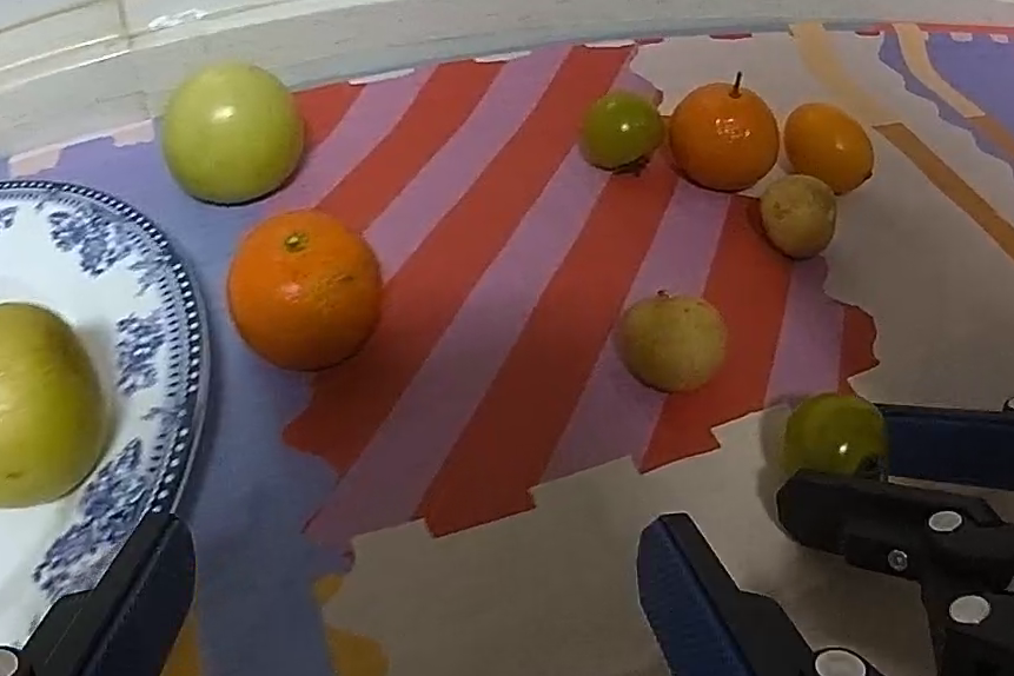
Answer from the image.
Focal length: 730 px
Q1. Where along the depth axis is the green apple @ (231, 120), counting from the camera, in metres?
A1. 0.219 m

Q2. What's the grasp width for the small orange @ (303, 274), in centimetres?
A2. 3.8 cm

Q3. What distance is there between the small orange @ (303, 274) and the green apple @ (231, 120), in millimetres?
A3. 78 mm

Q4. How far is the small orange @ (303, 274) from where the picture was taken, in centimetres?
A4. 17.3 cm

